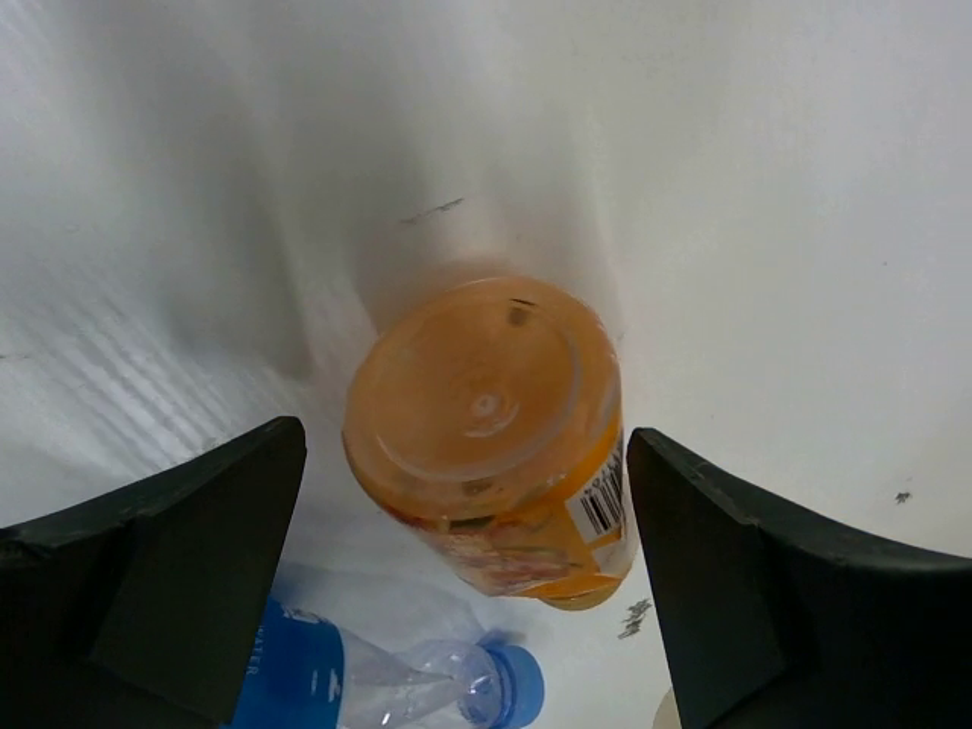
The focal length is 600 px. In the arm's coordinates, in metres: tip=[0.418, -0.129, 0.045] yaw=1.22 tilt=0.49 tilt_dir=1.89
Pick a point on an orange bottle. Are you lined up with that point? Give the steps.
Orange bottle: pixel (483, 432)
Going straight down, the gripper lands at: (461, 436)
Offset right in the image ≈ 0.001 m
Offset up in the image ≈ 0.013 m
Image right, in the arm's axes = (cos(yaw), sin(yaw)) = (cos(1.22), sin(1.22)) = (0.344, 0.939)
Image up, in the arm's axes = (-sin(yaw), cos(yaw)) = (-0.939, 0.344)
Move = offset right * image right + offset up * image up = 0.001 * (0.344, 0.939) + 0.013 * (-0.939, 0.344) = (-0.012, 0.005) m
New position = tip + move = (0.418, -0.129) + (-0.012, 0.005) = (0.406, -0.124) m
Length of the move = sqrt((-0.012)^2 + 0.005^2) = 0.013 m
Lined up (within 0.02 m)? 0.013 < 0.02, so yes
